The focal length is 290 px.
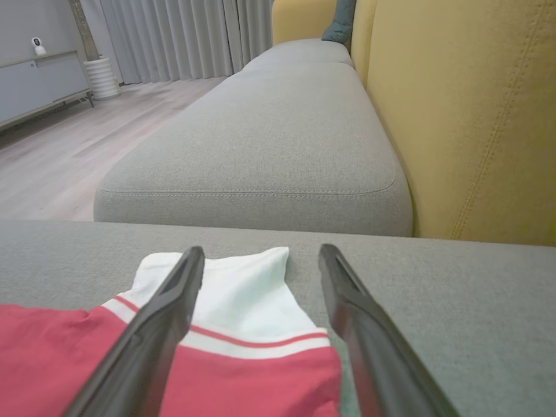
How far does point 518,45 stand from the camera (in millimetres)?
276

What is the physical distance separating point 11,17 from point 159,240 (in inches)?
126.86

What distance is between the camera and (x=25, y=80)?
2.013 meters

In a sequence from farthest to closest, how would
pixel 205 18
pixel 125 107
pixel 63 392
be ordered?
pixel 205 18
pixel 125 107
pixel 63 392

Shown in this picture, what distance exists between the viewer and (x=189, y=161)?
19.52 inches

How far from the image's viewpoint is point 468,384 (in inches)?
5.81

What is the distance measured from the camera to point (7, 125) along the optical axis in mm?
1958

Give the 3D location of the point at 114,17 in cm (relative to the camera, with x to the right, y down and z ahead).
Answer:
(-184.6, -215.9, 320.6)

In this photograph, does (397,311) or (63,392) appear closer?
(63,392)

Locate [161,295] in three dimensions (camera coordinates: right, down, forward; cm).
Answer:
(-3.4, 2.6, 8.0)

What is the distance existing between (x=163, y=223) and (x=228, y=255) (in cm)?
24.7

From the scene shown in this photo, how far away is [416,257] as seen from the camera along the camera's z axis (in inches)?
9.88

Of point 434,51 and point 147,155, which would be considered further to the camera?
point 147,155

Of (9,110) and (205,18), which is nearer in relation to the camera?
(9,110)

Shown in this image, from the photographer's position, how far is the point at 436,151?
0.414 m

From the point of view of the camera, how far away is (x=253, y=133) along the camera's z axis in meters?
0.558

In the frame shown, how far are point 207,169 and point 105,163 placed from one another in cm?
129.0

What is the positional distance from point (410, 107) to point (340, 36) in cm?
167.2

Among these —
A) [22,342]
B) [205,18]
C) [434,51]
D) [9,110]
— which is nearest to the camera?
[22,342]

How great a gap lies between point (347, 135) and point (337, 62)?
1.009m

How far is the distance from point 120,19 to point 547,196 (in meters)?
4.142

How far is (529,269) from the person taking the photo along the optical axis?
0.235 metres

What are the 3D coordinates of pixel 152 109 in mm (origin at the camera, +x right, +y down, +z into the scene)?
(-1054, -825, 2384)
